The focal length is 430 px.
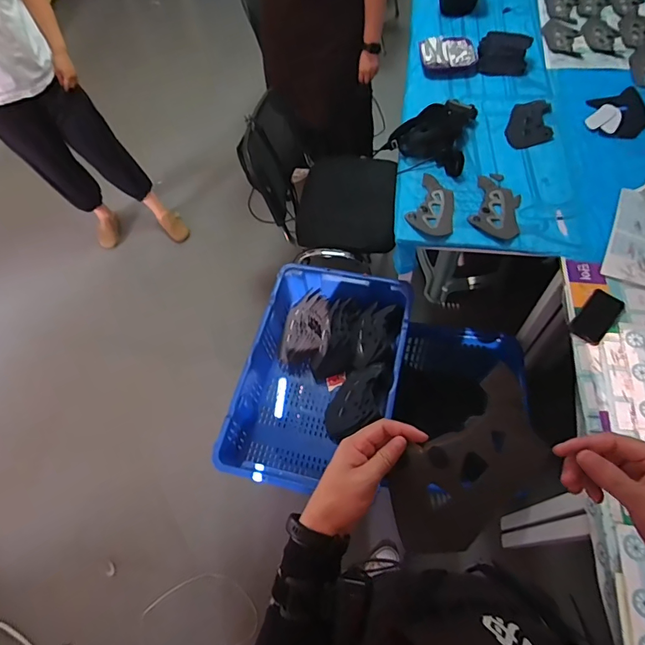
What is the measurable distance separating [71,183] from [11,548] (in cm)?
155.2

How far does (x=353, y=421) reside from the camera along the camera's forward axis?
1245 mm

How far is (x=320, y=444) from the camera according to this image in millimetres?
1289

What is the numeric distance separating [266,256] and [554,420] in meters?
1.414

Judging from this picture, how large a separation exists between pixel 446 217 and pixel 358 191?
740 mm

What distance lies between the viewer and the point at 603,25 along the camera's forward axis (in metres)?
1.721

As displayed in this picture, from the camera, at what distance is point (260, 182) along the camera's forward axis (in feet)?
4.663

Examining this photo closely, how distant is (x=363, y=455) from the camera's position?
0.473m

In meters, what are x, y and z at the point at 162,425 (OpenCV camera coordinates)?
(-0.712, 0.459, 1.913)

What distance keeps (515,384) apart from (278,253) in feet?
5.858

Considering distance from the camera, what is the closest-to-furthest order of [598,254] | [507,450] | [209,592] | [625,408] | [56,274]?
1. [507,450]
2. [625,408]
3. [598,254]
4. [209,592]
5. [56,274]

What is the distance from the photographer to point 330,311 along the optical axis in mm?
1441

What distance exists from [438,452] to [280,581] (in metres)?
0.210

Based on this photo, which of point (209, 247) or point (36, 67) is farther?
point (209, 247)

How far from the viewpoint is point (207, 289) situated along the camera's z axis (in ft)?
7.171

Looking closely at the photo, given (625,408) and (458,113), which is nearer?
(625,408)

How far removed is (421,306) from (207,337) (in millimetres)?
1051

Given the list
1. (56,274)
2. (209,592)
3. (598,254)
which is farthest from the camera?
(56,274)

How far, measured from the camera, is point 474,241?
116.7cm

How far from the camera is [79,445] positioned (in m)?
1.779

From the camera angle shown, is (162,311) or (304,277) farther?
(162,311)

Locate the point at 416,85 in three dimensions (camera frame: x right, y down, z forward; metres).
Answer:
(0.339, -0.849, 1.545)

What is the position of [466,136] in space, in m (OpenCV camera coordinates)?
(0.467, -0.605, 1.399)
